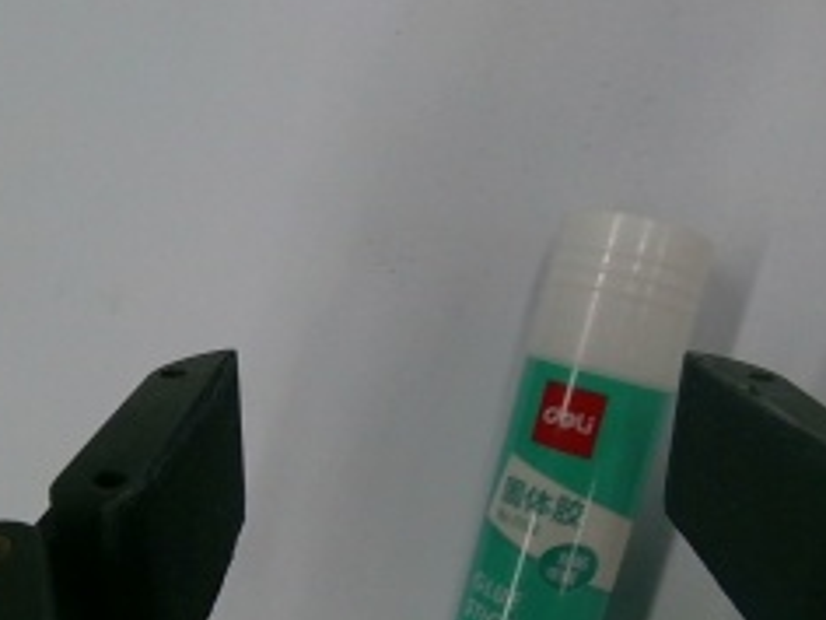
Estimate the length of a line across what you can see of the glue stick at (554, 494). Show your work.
Actual span ~ 2.3 cm
Opposite edges: (496, 479), (632, 515)
Span in the image = sqrt((632 - 496)**2 + (515 - 479)**2) = 141 px
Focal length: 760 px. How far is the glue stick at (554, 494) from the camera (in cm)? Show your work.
Distance = focal length * actual span / span in the image = 760 * 2.3 / 141 = 12.4 cm
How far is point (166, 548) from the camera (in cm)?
7.7
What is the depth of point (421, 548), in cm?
16.0
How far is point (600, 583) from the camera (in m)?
0.125
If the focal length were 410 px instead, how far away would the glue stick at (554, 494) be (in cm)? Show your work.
Distance = focal length * actual span / span in the image = 410 * 2.3 / 141 = 6.7 cm
